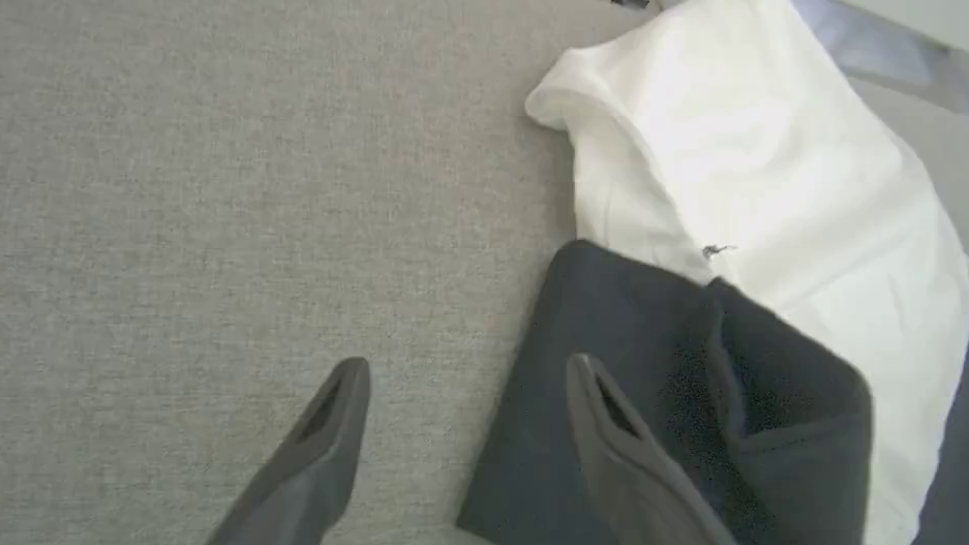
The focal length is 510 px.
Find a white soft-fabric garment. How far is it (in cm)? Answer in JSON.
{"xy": [752, 183], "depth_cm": 26.4}
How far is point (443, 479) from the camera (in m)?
0.173
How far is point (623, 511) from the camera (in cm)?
8.1
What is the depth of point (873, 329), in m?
0.264
